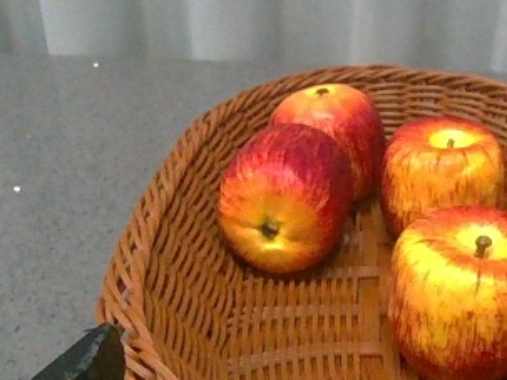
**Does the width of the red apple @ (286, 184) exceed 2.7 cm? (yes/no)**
yes

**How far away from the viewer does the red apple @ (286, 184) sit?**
around 31.3 cm

